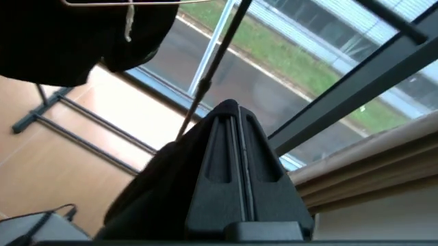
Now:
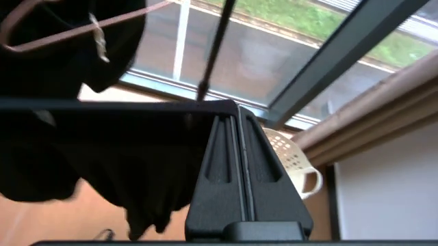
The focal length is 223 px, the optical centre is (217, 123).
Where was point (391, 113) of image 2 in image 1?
[375, 167]
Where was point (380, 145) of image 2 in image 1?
[362, 203]
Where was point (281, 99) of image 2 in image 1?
[277, 135]
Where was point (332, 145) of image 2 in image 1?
[315, 190]
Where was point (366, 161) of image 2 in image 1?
[346, 216]
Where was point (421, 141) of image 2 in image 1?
[400, 206]
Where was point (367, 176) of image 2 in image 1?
[344, 232]
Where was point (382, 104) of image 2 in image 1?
[367, 155]
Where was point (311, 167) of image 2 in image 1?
hidden
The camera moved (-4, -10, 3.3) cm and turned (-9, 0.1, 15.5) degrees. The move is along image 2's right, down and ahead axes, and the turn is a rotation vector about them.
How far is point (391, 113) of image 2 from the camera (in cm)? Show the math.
Same point in image 1: (375, 167)
Lens distortion: small
With the camera's turn undone = (375, 167) rotated by (9, -0.1, -15.5) degrees = (375, 89)
Parallax in y = 89 − 113 = -24 px
Pixels from centre = 89 − 123 = -34 px
Depth = (focal length × move down − pixels from centre × move ahead) ÷ parallax = (223 × (-10) − (-34) × 3.3) ÷ (-24) = (-2230 − (-112.2)) ÷ (-24) = -2117.8 ÷ (-24) = 88.2 cm
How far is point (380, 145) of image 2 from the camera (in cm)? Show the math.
Same point in image 1: (362, 203)
Lens distortion: small
With the camera's turn undone = (362, 203) rotated by (9, -0.1, -15.5) degrees = (368, 126)
Parallax in y = 126 − 145 = -19 px
Pixels from centre = 126 − 123 = 3 px
Depth = (focal length × move down − pixels from centre × move ahead) ÷ parallax = (223 × (-10) − 3 × 3.3) ÷ (-19) = (-2230 − 9.9) ÷ (-19) = -2239.9 ÷ (-19) = 117.9 cm
